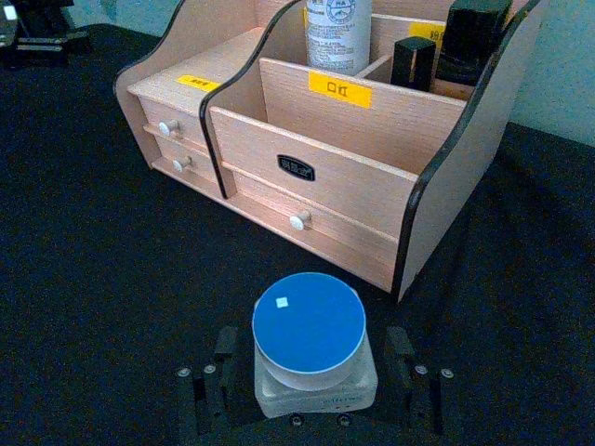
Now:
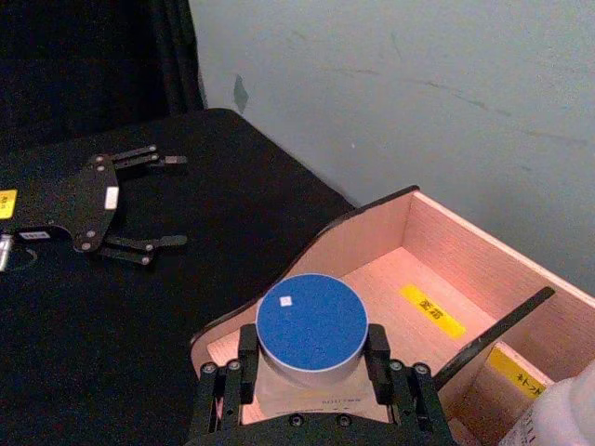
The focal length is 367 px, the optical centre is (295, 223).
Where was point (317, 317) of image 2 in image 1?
moved
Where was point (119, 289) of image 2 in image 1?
[44, 140]
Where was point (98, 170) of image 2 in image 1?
out of view
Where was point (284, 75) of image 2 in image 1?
out of view
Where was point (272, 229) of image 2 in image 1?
hidden
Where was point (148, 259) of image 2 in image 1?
[60, 49]
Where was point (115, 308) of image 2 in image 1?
[46, 149]
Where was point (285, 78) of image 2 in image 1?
out of view
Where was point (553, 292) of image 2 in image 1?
out of view
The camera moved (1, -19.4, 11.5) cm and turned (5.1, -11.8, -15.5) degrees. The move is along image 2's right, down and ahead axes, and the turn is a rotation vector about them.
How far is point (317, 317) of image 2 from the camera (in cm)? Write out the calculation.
Same point in image 1: it moved, so can't triangulate
Depth by eye ≈ 15.0 cm
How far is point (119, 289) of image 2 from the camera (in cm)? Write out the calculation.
Same point in image 1: (44, 140)
Lens distortion: small
Corrected for the turn = (44, 140) rotated by (-5.1, 11.8, 15.5) degrees = (168, 133)
Disparity in y = 133 − 289 = -156 px
Pixels from centre = 133 − 223 = -90 px
Depth = (focal length × move down − pixels from centre × move ahead) ÷ disparity = (367 × (-19.4) − (-90) × 11.5) ÷ (-156) = (-7119.8 − (-1035)) ÷ (-156) = -6084.8 ÷ (-156) = 39.0 cm
